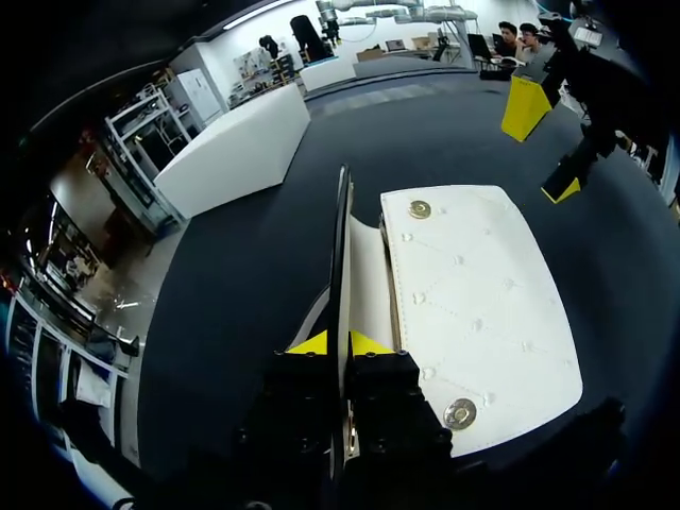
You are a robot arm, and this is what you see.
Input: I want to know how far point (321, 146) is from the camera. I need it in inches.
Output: 18.9 in
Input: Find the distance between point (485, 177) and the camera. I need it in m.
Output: 0.272 m
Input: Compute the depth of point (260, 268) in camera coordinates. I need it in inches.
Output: 11.5 in
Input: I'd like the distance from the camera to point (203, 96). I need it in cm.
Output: 309.0 cm
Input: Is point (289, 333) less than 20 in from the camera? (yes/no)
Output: yes
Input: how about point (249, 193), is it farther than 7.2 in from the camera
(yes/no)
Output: yes
